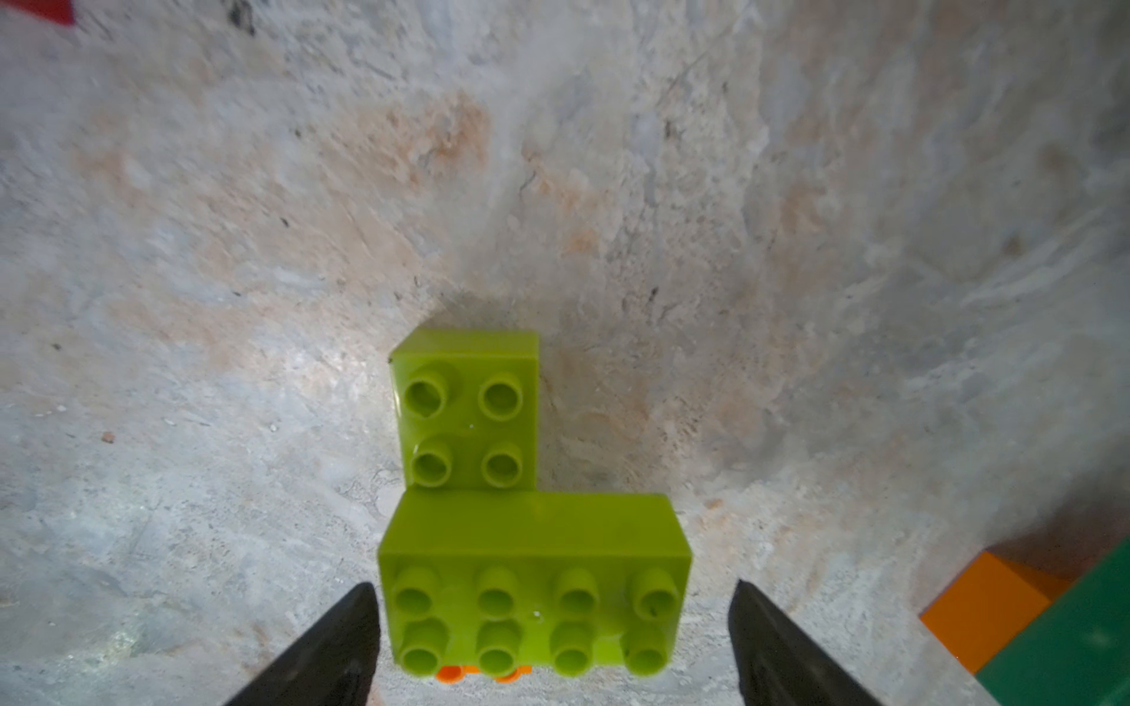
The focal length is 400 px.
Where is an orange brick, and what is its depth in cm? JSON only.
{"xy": [994, 599], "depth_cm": 12.6}
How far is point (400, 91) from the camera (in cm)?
8.6
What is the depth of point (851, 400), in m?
0.112
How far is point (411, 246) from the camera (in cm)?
9.6
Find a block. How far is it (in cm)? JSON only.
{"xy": [465, 376], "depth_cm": 8.4}
